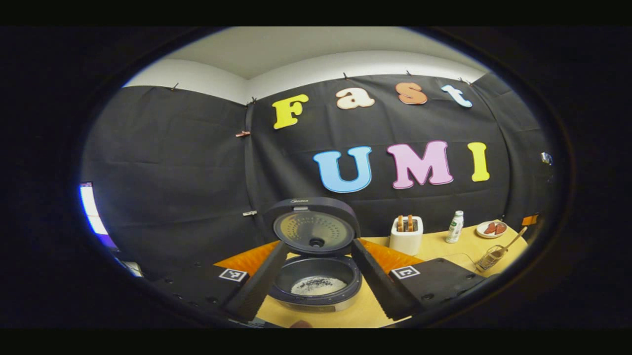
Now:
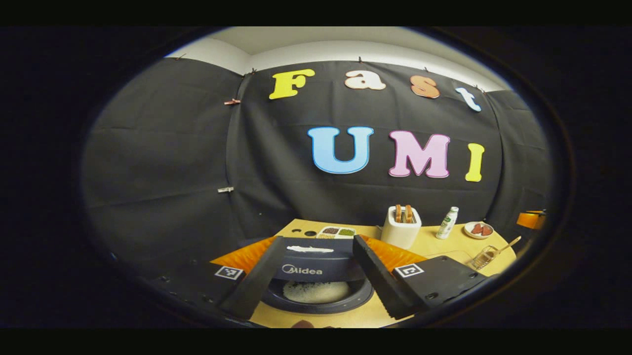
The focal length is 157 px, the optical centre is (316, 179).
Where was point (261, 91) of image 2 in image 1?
[266, 121]
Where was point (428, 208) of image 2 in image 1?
[439, 214]
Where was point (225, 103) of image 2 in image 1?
[236, 136]
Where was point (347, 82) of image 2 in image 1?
[339, 103]
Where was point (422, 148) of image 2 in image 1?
[421, 157]
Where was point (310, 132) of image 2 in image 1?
[315, 157]
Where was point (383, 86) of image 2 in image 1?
[372, 101]
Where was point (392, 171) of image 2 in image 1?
[395, 185]
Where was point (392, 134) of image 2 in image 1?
[389, 149]
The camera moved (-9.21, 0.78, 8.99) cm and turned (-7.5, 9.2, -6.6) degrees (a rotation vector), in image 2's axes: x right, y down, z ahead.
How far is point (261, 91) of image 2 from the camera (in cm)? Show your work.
In image 1: (266, 121)
Lens distortion: too large to triangulate
Estimated depth ≈ 83.2 cm
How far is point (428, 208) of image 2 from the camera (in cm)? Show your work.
In image 1: (439, 214)
Lens distortion: too large to triangulate
Estimated depth ≈ 69.4 cm
